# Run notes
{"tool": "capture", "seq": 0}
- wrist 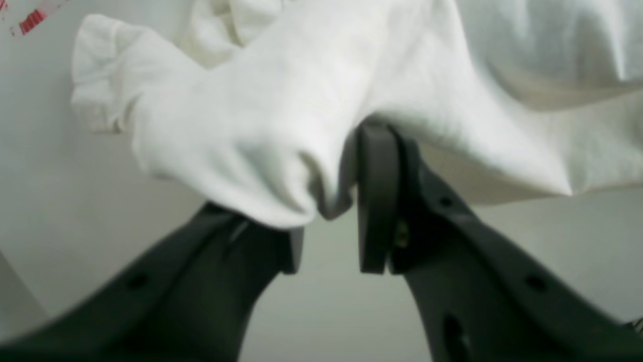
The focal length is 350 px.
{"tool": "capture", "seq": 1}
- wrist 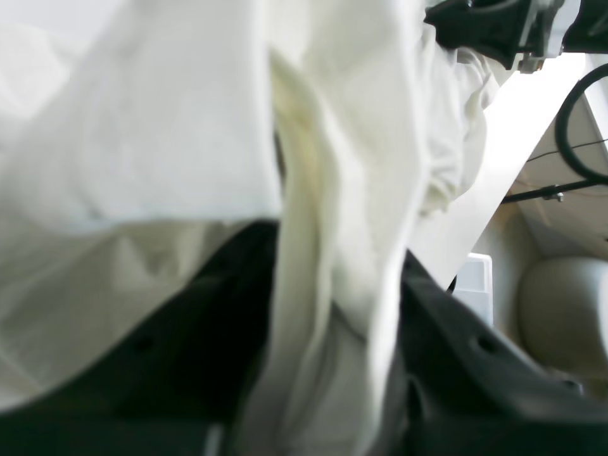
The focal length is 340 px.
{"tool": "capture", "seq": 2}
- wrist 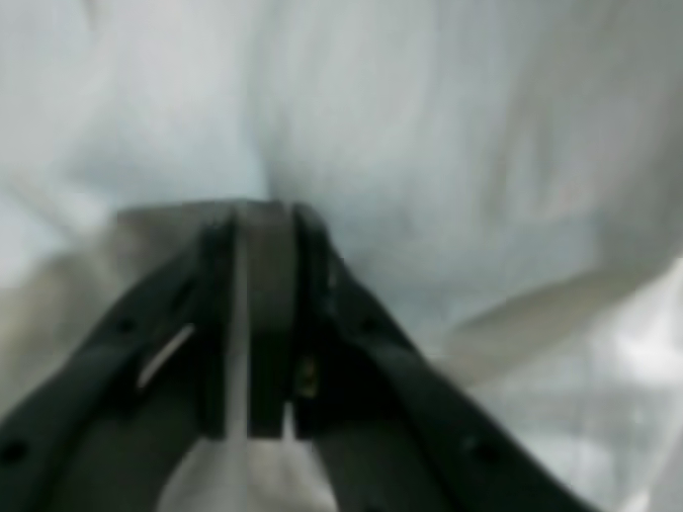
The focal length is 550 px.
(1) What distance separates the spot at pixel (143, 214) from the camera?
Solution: 11.6 cm
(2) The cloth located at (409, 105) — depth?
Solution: 13.3 cm
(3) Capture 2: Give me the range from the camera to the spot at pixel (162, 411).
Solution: 8.1 cm
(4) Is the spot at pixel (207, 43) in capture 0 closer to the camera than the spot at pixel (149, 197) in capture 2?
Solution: No
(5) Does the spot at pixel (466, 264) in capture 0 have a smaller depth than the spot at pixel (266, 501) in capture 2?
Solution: Yes
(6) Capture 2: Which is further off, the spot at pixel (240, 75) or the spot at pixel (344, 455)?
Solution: The spot at pixel (240, 75)
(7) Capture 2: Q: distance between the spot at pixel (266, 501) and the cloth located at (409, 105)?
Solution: 10.2 cm
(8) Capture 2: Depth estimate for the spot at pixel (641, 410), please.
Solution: 14.4 cm
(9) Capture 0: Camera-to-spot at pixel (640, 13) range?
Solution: 14.4 cm
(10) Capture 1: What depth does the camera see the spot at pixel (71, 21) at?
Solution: 17.1 cm
